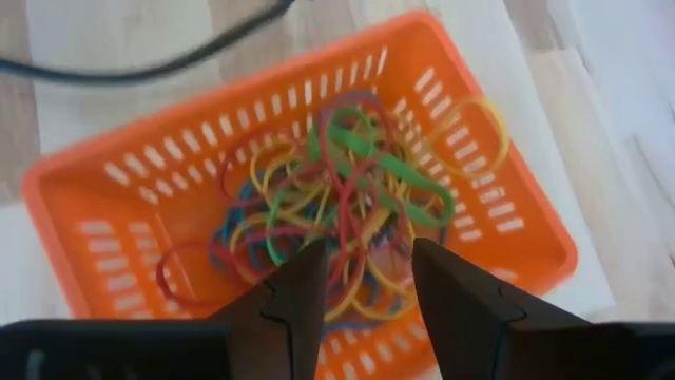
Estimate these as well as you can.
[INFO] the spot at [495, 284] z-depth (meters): 0.073
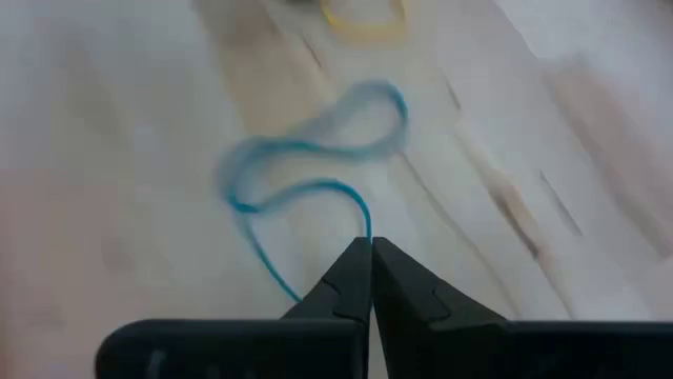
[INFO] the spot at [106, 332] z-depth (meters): 0.116
